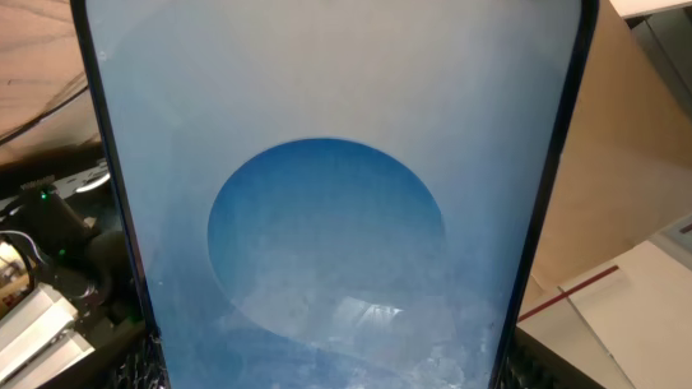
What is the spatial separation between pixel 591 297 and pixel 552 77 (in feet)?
10.720

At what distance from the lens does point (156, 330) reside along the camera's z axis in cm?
8.6

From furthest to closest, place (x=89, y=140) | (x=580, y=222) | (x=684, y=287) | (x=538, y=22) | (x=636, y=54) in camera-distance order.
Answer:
(x=684, y=287), (x=580, y=222), (x=636, y=54), (x=89, y=140), (x=538, y=22)

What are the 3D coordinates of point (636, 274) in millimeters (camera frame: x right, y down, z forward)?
(1778, 493, 2568)

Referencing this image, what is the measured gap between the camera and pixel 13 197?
0.407 meters

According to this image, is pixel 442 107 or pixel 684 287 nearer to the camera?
pixel 442 107

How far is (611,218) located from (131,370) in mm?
985

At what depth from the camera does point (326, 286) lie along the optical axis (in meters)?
0.081

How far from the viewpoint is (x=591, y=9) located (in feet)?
0.199

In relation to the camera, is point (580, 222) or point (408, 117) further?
point (580, 222)

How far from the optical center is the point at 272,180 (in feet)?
0.235

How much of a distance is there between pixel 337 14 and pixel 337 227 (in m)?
0.035

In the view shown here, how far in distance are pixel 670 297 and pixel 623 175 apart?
6.425 feet

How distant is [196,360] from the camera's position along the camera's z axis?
0.288 ft

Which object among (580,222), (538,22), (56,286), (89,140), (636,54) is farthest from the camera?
(580,222)

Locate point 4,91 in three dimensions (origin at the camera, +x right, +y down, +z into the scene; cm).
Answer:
(-24.9, -7.5, 29.1)

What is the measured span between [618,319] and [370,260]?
3.016m

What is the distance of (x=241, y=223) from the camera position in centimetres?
7.5

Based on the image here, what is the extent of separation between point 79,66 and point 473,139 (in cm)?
37.6

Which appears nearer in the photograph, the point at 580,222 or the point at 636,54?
the point at 636,54

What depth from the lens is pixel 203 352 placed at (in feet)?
0.285

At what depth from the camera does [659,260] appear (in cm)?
221.5

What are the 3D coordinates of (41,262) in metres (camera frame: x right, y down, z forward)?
(-0.313, 0.069, 0.410)
